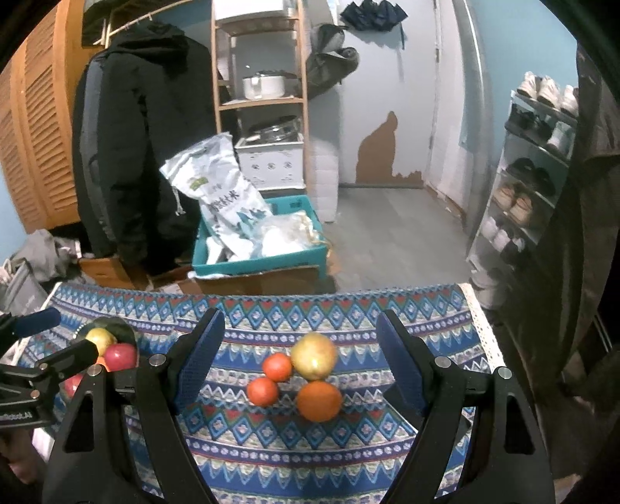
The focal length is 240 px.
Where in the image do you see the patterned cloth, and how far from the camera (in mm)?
(271, 445), 254 mm

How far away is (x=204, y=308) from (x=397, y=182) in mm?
1682

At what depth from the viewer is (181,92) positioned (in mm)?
581

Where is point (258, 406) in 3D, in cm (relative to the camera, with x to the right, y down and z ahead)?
(-5.9, 22.1, 28.6)

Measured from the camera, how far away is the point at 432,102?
49.37 inches

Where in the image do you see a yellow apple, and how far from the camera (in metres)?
[314,356], 0.314 metres

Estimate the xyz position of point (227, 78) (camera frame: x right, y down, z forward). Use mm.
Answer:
(-308, -730, 790)

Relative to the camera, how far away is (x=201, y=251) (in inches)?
25.06

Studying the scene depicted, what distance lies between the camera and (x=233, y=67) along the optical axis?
76.8cm

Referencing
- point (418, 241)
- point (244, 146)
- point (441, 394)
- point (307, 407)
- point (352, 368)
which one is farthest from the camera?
point (418, 241)

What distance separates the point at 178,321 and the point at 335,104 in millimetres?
1019

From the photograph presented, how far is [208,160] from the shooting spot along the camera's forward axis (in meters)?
0.591

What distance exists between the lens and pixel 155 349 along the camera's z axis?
0.368 m

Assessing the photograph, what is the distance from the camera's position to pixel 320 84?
26.98 inches

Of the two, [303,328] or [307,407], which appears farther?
[303,328]

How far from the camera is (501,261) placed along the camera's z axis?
32.46 inches

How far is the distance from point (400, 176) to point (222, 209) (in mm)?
1494

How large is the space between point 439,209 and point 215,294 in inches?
59.45

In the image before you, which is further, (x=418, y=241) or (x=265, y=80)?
(x=418, y=241)
